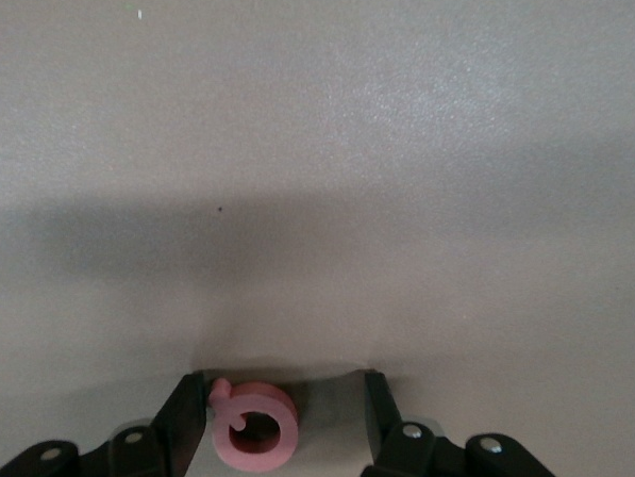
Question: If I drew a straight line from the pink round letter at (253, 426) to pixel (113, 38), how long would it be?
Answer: 5.6 in.

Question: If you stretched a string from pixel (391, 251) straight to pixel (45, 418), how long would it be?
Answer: 5.6 in.

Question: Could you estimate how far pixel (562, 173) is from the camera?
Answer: 5.6 in.

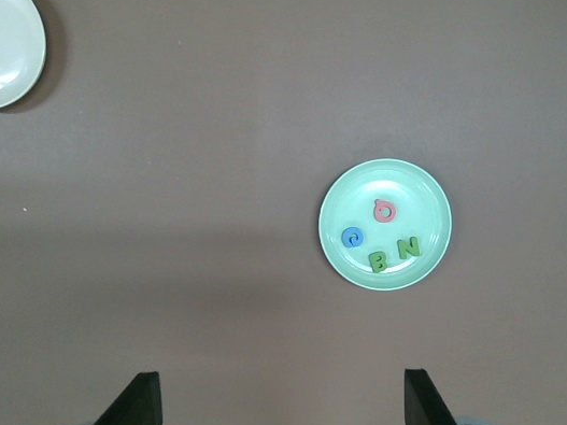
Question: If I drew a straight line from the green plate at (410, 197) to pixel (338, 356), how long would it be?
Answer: 10.9 in.

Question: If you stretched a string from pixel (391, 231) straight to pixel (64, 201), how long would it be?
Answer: 20.0 in.

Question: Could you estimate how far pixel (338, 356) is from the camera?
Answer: 25.8 in.

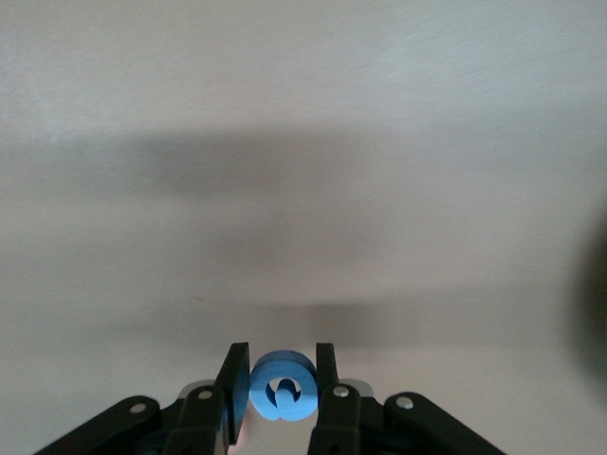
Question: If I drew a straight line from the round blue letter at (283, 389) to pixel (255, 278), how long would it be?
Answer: 2.4 in.

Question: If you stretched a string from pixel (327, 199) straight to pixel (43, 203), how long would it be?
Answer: 5.8 in.

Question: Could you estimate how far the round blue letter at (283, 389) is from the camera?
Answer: 5.9 in.

